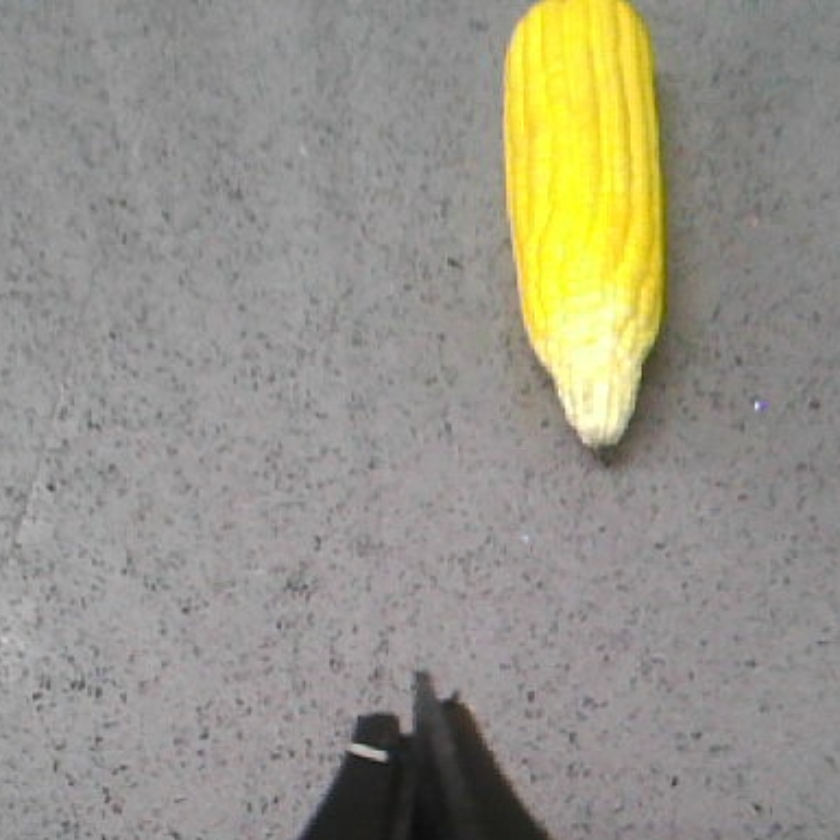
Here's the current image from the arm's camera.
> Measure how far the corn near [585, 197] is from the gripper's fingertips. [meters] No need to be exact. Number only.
0.25
